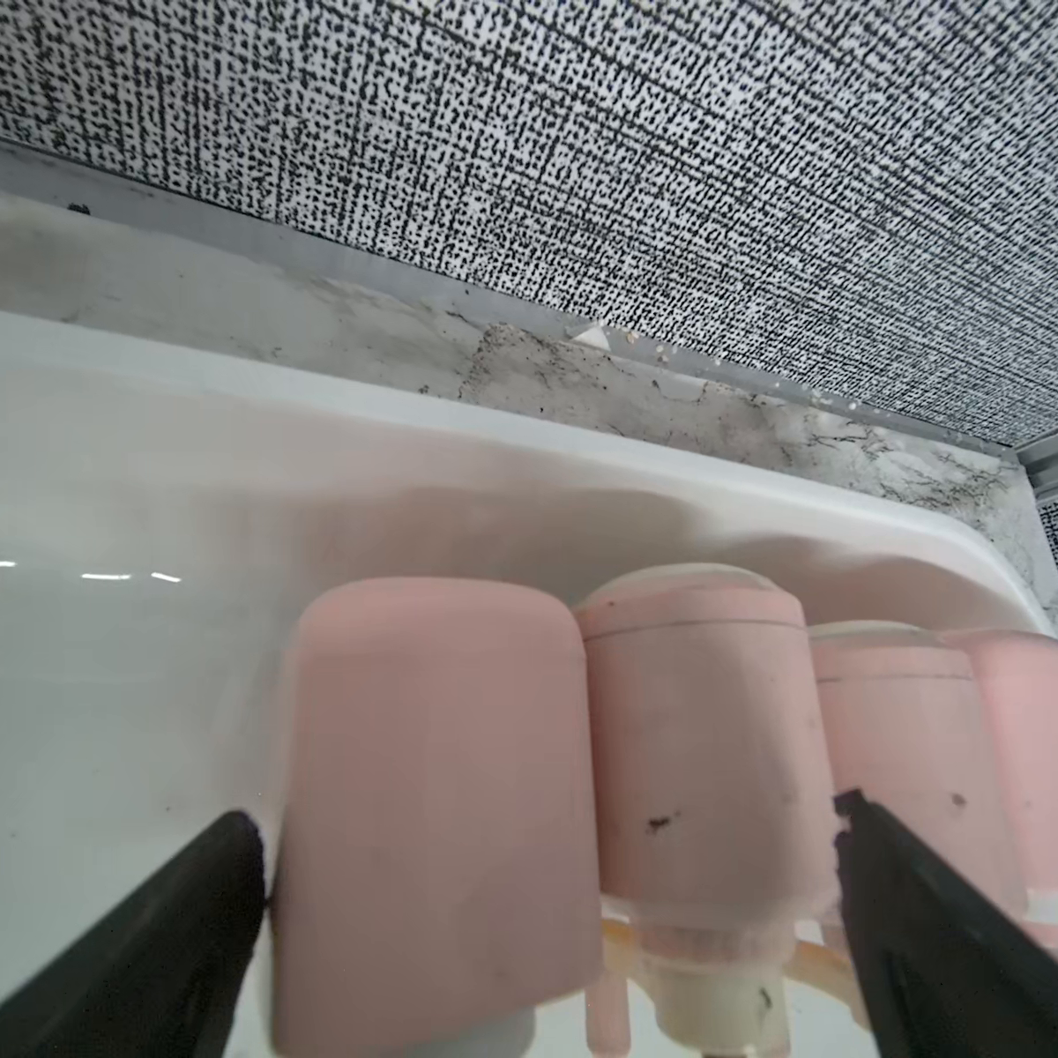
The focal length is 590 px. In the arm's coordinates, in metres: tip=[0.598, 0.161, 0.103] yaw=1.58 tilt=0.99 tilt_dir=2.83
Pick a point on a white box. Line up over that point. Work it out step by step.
White box: at (0, 686)
Where the gripper would land: (552, 851)
Offset right in the picture ~ -0.100 m
Offset up in the picture ~ 0.029 m
Picture right, in the arm's axes = (cos(yaw), sin(yaw)) = (cos(1.58), sin(1.58)) = (-0.009, 1.000)
Picture up, in the arm's axes = (-sin(yaw), cos(yaw)) = (-1.000, -0.009)
Move = offset right * picture right + offset up * picture up = -0.100 * (-0.009, 1.000) + 0.029 * (-1.000, -0.009) = (-0.028, -0.100) m
New position = tip + move = (0.598, 0.161) + (-0.028, -0.100) = (0.570, 0.061) m
Length of the move = sqrt((-0.028)**2 + (-0.100)**2) = 0.104 m
Lined up already (within 0.02 m)? 0.104 >= 0.02, so no
